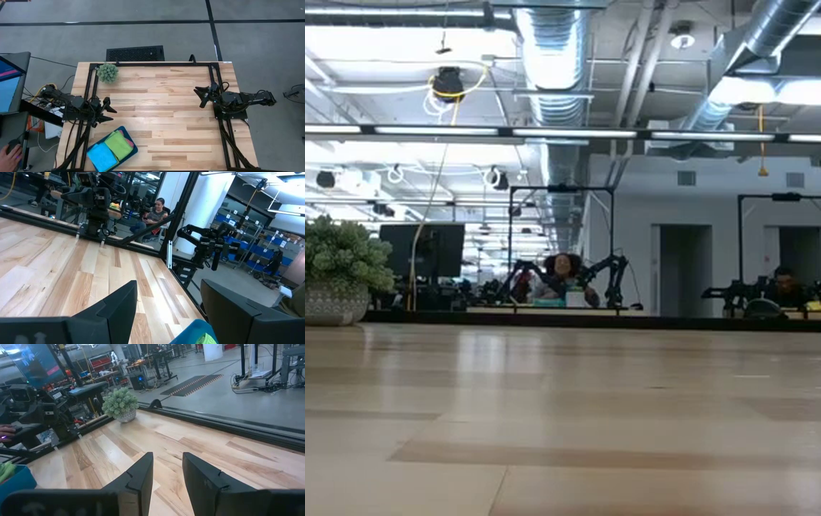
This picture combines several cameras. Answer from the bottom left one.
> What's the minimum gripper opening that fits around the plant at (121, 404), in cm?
14.1
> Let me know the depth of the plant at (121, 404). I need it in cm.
61.4
